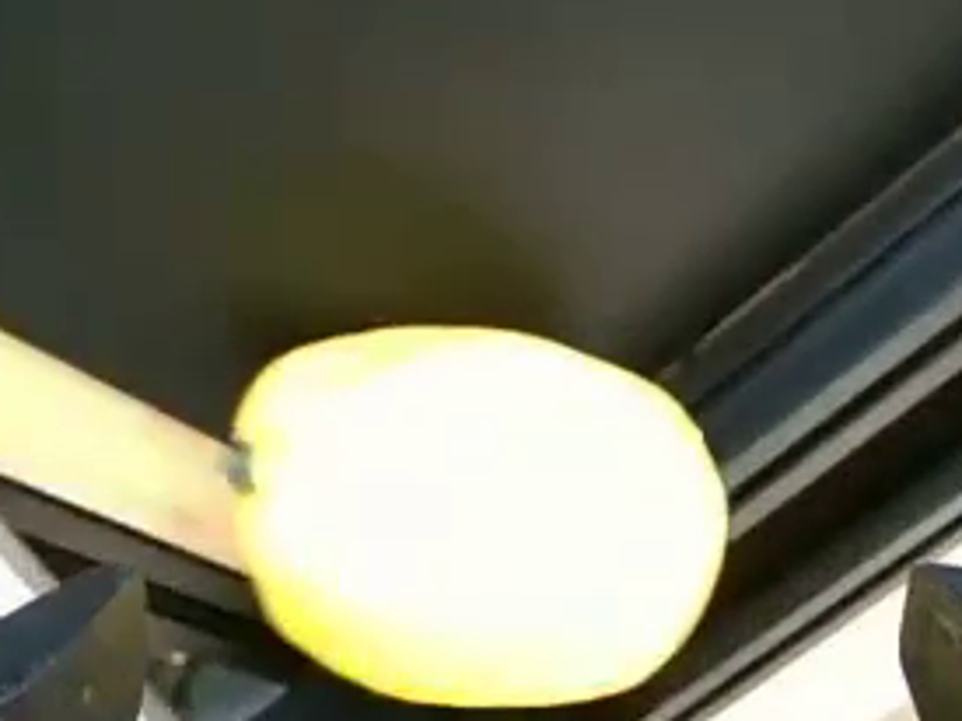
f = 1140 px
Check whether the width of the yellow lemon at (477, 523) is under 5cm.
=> no
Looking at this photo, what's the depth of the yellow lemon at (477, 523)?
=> 143mm
